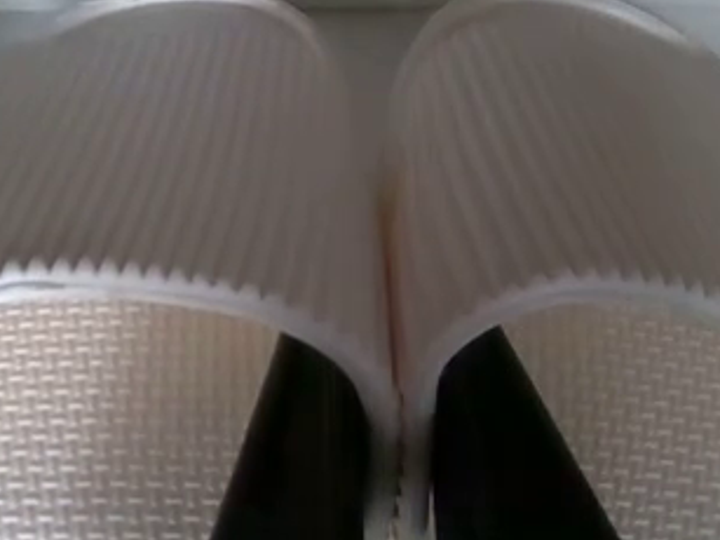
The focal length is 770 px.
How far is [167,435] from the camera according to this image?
0.467ft

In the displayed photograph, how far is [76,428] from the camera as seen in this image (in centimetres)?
14.7

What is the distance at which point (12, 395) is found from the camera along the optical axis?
14.9 centimetres

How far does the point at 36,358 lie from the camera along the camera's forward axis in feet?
0.499

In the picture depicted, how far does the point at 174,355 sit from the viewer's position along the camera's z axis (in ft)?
0.482
